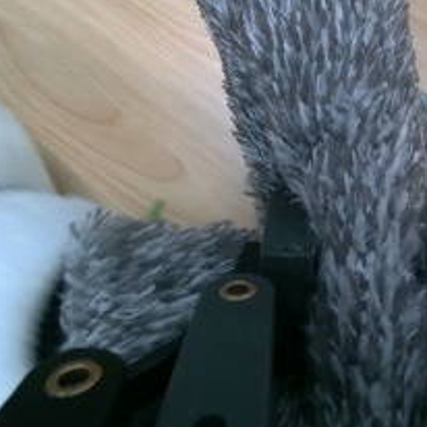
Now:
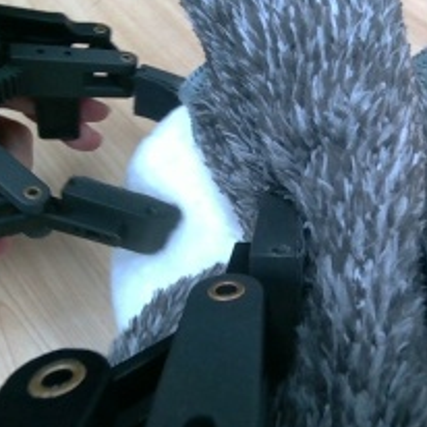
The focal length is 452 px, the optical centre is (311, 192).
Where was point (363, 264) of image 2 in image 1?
moved
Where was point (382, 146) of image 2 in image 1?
moved
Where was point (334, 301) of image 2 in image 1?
moved
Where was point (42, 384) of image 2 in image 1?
on the gripper
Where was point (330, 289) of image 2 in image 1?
moved
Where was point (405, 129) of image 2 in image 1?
moved
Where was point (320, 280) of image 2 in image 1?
moved
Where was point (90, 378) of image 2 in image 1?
on the gripper
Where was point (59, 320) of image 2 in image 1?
out of view
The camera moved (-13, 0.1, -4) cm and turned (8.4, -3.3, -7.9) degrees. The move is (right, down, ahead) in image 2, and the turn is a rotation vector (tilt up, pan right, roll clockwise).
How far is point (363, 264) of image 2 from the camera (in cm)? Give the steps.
Same point in image 1: it moved, so can't triangulate
Estimated depth ≈ 7.4 cm
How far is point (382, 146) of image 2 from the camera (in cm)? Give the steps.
Same point in image 1: it moved, so can't triangulate
Estimated depth ≈ 8.1 cm
